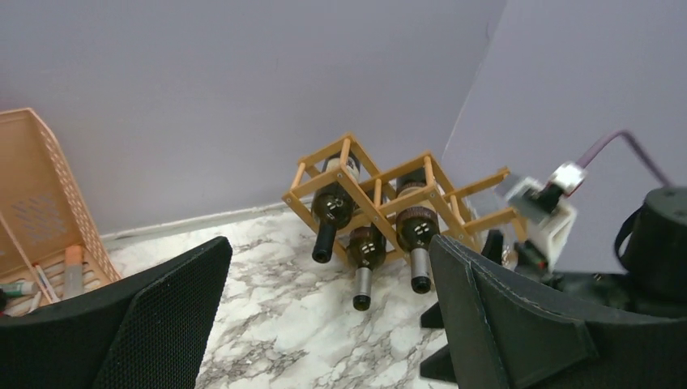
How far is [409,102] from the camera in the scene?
840 mm

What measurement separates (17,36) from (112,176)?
0.765ft

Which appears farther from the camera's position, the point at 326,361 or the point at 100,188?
the point at 100,188

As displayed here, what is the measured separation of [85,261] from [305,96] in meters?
0.49

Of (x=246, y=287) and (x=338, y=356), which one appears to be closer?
(x=338, y=356)

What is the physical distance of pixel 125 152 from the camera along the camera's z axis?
0.59 m

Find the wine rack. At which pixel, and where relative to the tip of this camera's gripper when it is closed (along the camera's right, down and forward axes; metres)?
(375, 186), offset (0.063, -0.042, 0.529)

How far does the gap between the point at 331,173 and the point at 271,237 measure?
0.25 metres

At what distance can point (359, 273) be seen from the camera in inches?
23.20

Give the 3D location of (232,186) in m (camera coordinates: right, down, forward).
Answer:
(-0.240, -0.026, 0.741)

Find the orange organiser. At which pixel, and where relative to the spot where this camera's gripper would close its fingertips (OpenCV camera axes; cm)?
(36, 203), offset (-46.2, -1.2, 37.5)

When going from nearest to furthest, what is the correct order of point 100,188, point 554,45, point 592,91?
1. point 100,188
2. point 592,91
3. point 554,45

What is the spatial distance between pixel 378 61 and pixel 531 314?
0.72m

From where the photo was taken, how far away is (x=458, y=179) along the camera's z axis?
3.339ft

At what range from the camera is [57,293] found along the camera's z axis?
1.784 feet

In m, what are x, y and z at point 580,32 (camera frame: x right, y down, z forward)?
(0.458, -0.325, 0.680)

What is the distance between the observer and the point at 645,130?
0.62 m

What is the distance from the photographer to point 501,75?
0.84 meters

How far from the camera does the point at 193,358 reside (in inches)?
4.40
